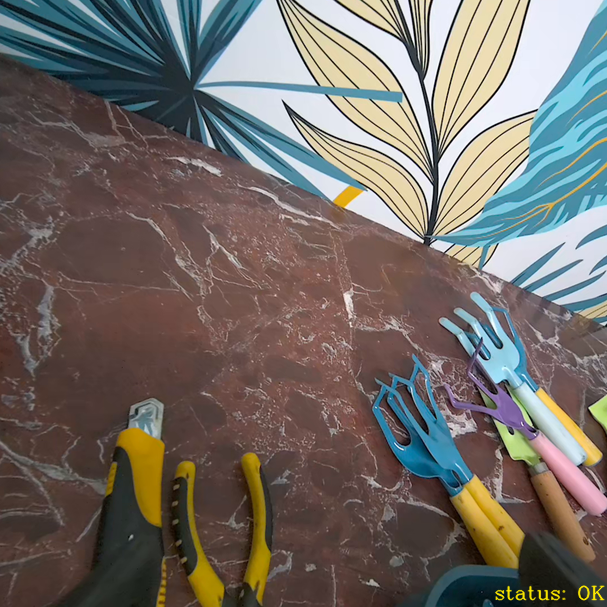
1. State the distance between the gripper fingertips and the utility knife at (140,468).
about 0.179 m
